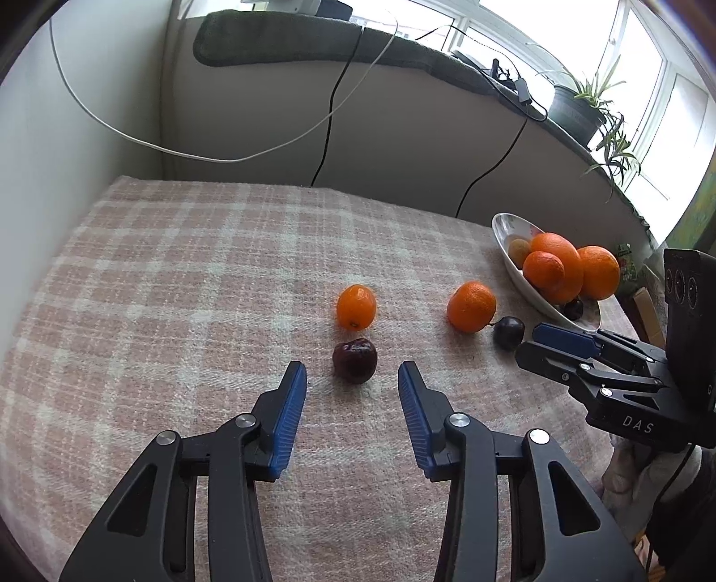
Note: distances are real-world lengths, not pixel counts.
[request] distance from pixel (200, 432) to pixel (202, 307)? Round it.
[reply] Approximately 3 inches.
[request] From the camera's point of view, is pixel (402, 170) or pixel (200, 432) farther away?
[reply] Pixel (402, 170), by depth.
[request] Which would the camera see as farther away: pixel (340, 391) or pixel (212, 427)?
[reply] I think pixel (340, 391).
